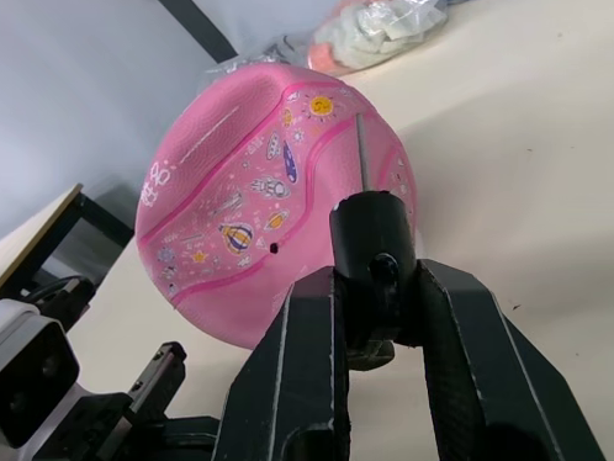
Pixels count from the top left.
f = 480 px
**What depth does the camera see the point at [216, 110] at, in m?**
0.284 m

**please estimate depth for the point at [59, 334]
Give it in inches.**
8.1 in

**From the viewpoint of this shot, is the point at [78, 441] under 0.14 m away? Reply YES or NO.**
NO

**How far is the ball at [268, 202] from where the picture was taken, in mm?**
301 mm

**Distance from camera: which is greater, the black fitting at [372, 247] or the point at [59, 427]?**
the point at [59, 427]

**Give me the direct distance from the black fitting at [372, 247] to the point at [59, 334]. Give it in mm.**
166 mm

